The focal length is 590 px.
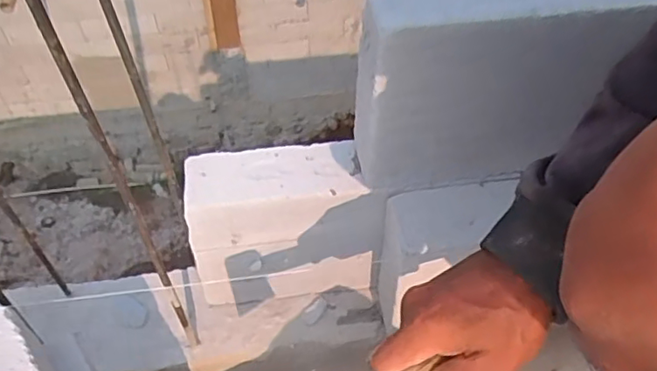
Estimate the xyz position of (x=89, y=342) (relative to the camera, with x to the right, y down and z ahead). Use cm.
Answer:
(-28.4, 18.6, 70.2)

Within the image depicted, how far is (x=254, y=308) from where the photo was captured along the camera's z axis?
734mm

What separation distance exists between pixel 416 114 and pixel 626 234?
33.4 centimetres

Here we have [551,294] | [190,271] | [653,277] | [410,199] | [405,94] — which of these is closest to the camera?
[653,277]

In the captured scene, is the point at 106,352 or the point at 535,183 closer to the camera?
the point at 535,183

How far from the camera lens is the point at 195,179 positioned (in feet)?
2.00

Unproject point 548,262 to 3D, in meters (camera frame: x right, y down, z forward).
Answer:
(0.131, 0.046, 0.353)

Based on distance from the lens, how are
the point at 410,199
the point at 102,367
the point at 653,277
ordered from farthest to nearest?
1. the point at 102,367
2. the point at 410,199
3. the point at 653,277

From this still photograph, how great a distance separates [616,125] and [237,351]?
493 millimetres

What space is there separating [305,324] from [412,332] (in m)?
0.38

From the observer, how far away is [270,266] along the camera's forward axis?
677 mm

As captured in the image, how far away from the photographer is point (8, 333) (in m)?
0.45

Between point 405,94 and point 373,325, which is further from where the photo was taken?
point 373,325

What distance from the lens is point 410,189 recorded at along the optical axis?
61.1cm

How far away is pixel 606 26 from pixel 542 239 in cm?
22.3

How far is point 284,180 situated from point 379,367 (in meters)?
0.28

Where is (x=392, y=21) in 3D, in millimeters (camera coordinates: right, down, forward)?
(50, -128, 462)

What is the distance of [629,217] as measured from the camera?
194 mm

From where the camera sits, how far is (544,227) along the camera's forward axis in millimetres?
354

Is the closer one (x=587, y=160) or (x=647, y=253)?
(x=647, y=253)

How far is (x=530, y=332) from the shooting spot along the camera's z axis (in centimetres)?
35.2

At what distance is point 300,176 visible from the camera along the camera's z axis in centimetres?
61.5

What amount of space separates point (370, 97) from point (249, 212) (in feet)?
0.59
